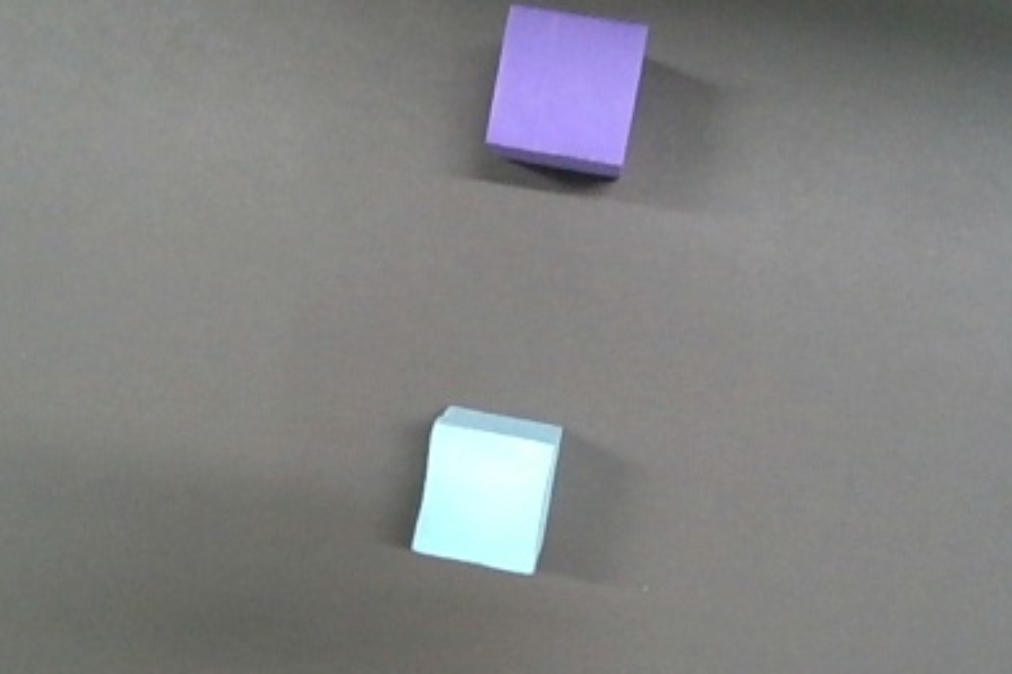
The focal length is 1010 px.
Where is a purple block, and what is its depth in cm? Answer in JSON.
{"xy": [565, 89], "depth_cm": 43.8}
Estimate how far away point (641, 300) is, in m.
0.503
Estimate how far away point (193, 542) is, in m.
0.546
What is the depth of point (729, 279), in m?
0.496
